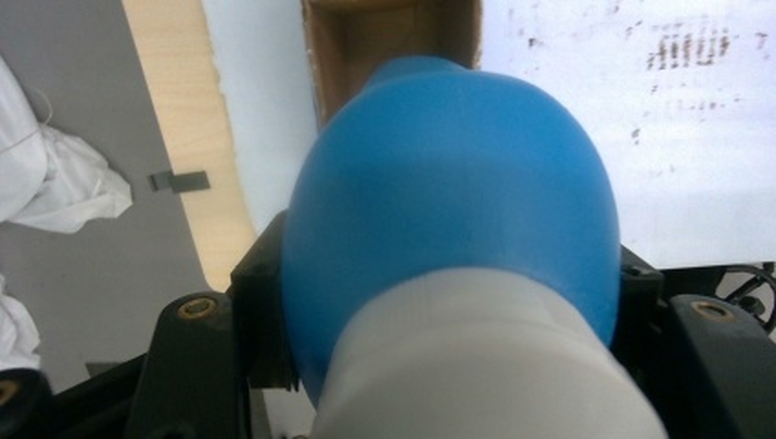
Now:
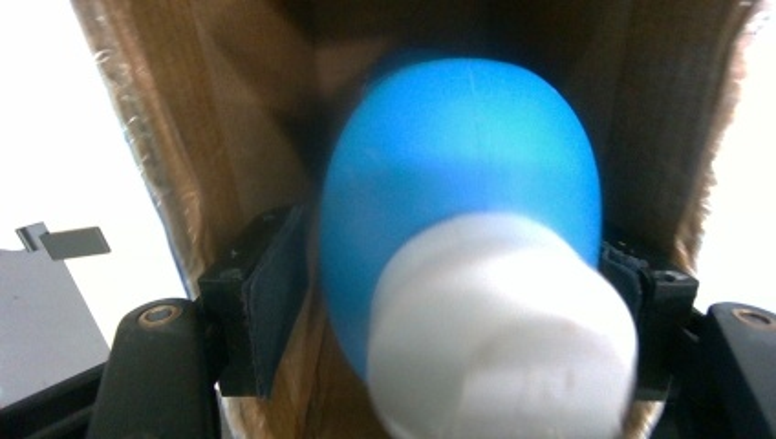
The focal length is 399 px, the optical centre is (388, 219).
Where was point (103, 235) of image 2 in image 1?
[207, 176]
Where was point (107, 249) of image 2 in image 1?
[209, 186]
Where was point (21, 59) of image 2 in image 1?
[179, 68]
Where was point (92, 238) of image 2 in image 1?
[200, 179]
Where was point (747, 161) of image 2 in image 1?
[595, 129]
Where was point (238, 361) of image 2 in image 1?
on the gripper
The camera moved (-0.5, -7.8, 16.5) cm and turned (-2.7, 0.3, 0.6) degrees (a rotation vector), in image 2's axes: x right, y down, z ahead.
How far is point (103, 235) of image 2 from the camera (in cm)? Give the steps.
Match in image 1: (207, 176)
Lens distortion: small
Without the rotation = (207, 176) rotated by (2.7, -0.3, -0.6) degrees = (203, 159)
Shift in x = 203 − 103 = 100 px
Pixels from centre = 203 − 388 = -185 px
Depth = (focal length × move right − pixels from centre × move ahead) ÷ shift = (399 × (-0.5) − (-185) × 16.5) ÷ 100 = (-199.5 − (-3052.5)) ÷ 100 = 2853 ÷ 100 = 28.5 cm
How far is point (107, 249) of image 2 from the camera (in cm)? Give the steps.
Match in image 1: (209, 186)
Lens distortion: small
Without the rotation = (209, 186) rotated by (2.7, -0.3, -0.6) degrees = (205, 169)
Shift in x = 205 − 107 = 98 px
Pixels from centre = 205 − 388 = -183 px
Depth = (focal length × move right − pixels from centre × move ahead) ÷ shift = (399 × (-0.5) − (-183) × 16.5) ÷ 98 = (-199.5 − (-3019.5)) ÷ 98 = 2820 ÷ 98 = 28.8 cm
